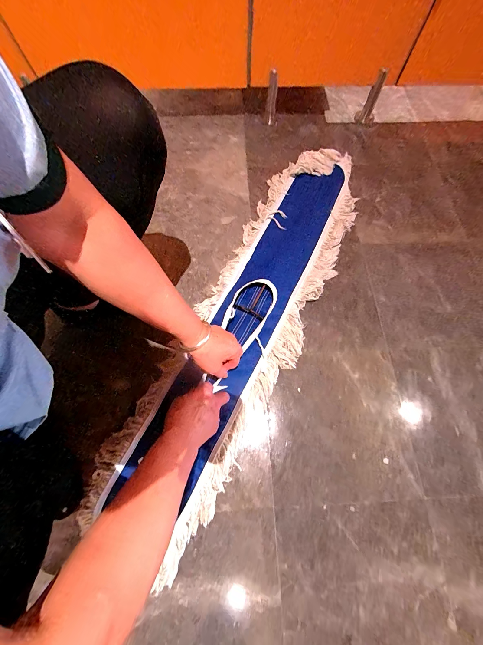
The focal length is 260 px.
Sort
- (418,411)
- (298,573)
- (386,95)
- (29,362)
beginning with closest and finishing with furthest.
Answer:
(29,362) → (298,573) → (418,411) → (386,95)

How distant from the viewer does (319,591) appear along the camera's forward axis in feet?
1.472

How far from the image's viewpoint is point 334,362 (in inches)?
22.76

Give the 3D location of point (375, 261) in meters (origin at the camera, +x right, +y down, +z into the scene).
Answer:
(0.355, -0.162, 0.678)

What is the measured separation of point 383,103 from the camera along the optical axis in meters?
0.858

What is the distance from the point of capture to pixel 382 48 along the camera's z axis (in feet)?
2.234

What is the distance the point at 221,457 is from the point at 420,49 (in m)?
1.112

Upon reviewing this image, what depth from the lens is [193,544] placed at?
1.551ft

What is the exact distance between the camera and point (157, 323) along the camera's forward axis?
364 millimetres

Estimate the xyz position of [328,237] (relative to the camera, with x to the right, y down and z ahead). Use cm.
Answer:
(23.0, -22.5, 67.9)

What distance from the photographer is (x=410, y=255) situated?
67.4 cm

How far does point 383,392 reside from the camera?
56.1cm

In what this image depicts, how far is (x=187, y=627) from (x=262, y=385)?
421 mm

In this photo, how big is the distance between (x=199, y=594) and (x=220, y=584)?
1.53 inches

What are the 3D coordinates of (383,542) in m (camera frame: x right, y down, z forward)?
(0.262, 0.405, 0.472)

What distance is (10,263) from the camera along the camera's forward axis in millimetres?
195

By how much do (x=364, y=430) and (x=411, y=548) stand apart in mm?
206

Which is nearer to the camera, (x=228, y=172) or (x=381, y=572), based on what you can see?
(x=381, y=572)

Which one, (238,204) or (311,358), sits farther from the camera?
(238,204)

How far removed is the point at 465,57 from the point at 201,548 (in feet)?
4.352

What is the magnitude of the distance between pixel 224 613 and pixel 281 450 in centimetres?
27.4

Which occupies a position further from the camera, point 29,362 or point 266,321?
point 266,321

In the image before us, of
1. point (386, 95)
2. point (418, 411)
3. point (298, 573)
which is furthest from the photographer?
point (386, 95)
